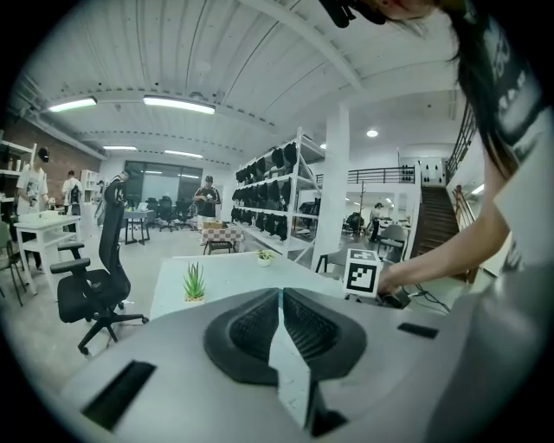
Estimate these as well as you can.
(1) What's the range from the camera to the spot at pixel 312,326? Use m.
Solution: 0.067
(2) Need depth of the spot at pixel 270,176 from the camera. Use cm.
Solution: 193.1
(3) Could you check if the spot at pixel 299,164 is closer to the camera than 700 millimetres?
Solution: No
